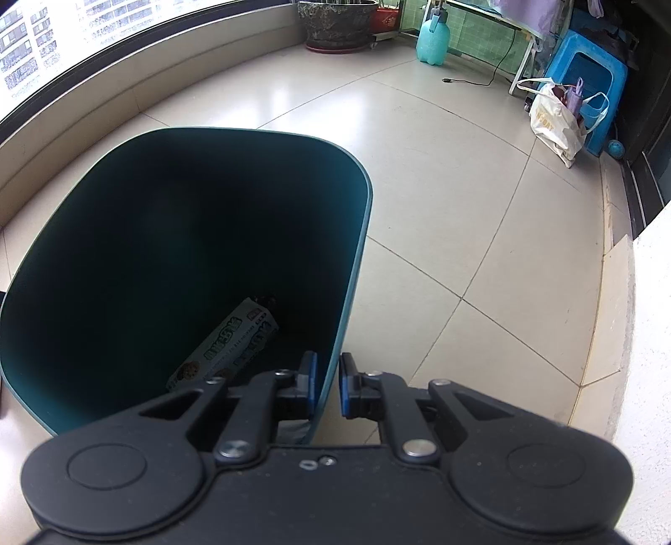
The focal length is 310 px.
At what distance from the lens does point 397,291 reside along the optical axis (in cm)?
48.8

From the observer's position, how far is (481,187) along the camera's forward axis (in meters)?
0.64

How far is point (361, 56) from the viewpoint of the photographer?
103.3 cm

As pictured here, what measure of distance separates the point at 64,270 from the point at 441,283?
0.50m

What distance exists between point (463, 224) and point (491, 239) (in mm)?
64

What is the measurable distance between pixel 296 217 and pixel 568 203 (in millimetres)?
797

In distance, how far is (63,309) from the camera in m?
0.17

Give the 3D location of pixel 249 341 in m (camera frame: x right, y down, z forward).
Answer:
(-0.105, 0.062, 0.371)

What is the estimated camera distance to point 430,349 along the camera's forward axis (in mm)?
446

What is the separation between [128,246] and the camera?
0.754ft

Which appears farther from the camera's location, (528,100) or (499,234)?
(528,100)

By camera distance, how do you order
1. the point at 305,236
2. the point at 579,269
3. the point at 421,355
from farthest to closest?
the point at 579,269, the point at 421,355, the point at 305,236

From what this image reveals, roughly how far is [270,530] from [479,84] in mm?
1448

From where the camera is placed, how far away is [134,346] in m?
0.27

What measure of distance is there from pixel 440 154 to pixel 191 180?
0.64m

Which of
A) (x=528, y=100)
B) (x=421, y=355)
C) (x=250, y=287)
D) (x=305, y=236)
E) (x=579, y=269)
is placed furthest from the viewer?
(x=528, y=100)

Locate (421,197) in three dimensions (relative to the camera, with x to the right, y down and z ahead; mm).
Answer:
(171, -184, 600)

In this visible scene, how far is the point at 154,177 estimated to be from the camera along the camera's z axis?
213 millimetres

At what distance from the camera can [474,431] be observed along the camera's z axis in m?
0.06

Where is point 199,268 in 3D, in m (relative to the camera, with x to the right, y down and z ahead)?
(-0.143, -0.023, 0.311)

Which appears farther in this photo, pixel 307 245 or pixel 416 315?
pixel 416 315

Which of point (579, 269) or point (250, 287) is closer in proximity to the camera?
point (250, 287)

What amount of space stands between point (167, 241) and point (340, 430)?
300 millimetres
